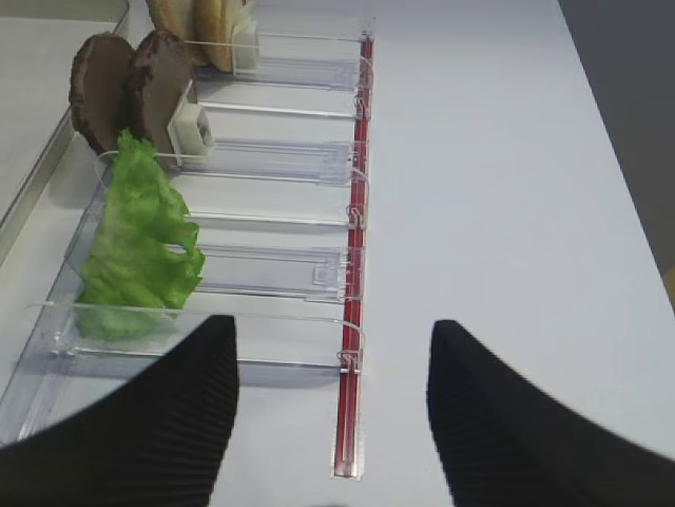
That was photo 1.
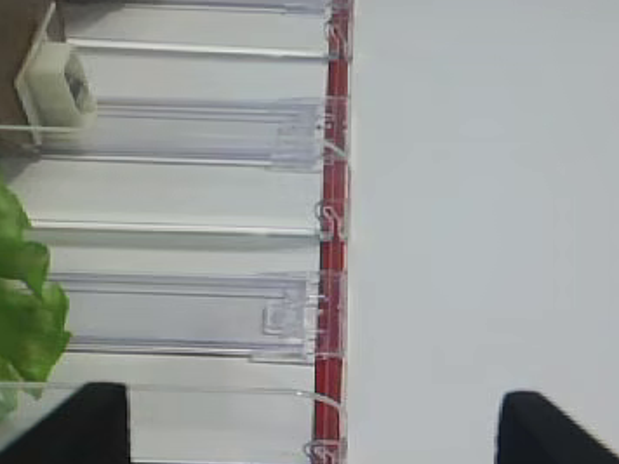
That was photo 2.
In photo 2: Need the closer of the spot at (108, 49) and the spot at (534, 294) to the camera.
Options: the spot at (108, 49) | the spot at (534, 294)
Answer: the spot at (534, 294)
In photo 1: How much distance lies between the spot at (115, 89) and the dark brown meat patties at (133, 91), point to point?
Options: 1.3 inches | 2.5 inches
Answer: 1.3 inches
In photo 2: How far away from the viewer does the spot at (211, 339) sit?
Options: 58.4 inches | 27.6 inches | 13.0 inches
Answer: 13.0 inches
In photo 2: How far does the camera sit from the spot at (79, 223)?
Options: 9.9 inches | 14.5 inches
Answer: 14.5 inches
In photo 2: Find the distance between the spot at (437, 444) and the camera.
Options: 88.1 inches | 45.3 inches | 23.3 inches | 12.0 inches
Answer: 12.0 inches
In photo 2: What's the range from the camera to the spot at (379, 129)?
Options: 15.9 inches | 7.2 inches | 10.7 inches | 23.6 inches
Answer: 15.9 inches
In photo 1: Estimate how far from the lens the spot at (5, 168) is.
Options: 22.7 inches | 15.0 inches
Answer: 15.0 inches
